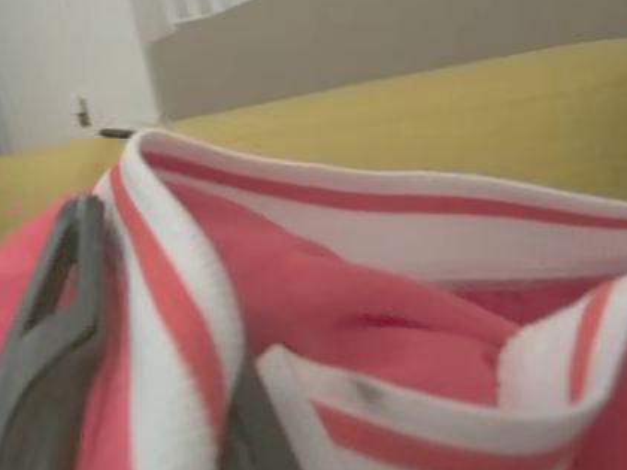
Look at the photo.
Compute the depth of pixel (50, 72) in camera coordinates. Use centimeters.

235.3 cm

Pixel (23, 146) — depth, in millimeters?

2803 mm

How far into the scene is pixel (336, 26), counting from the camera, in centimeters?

130.0 cm

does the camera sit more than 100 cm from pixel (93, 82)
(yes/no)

Yes

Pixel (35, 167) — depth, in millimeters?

1875 mm

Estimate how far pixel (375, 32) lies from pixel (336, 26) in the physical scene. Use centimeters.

8.8 cm

